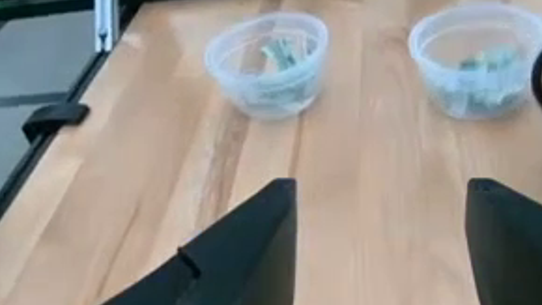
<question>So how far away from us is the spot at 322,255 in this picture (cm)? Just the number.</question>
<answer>39.0</answer>
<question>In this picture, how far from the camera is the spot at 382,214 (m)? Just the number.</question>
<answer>0.404</answer>
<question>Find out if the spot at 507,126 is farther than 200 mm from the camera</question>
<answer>Yes</answer>
